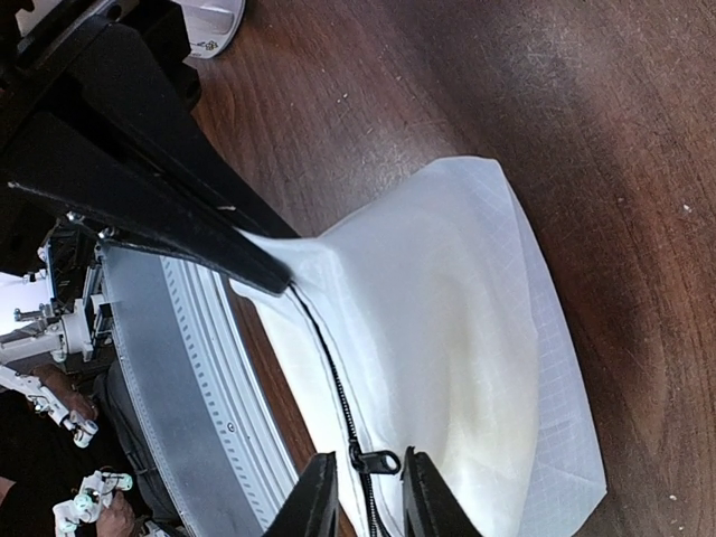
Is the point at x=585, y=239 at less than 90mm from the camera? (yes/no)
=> No.
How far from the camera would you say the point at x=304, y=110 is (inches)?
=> 9.2in or so.
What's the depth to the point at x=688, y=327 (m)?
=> Somewhere near 0.111m.
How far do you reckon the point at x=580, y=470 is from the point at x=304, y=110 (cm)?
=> It comes to 25.7cm.
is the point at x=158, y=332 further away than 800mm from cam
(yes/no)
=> No.
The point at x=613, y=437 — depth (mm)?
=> Somewhere near 133mm.
